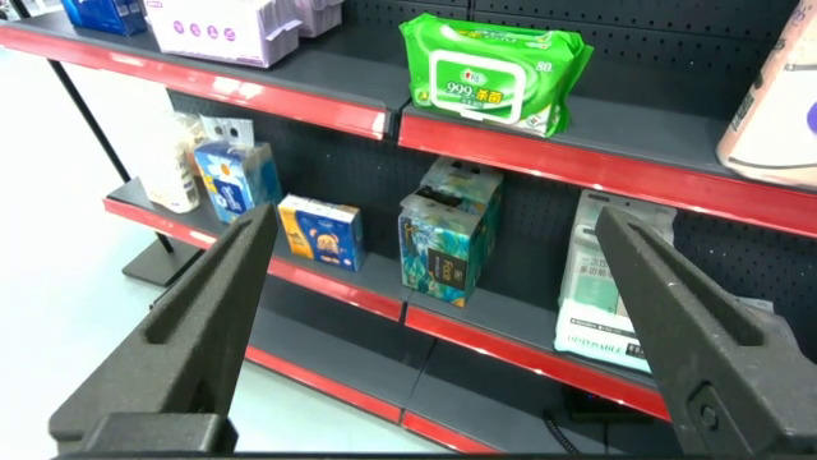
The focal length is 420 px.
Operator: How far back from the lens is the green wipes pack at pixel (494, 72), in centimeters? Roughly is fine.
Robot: 45
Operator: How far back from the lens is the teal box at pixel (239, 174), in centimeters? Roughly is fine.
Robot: 80
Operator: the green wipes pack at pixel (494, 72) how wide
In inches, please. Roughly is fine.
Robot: 4
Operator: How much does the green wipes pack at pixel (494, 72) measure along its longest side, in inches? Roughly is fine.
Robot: 7
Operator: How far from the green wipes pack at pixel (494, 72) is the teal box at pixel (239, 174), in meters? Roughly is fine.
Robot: 0.55
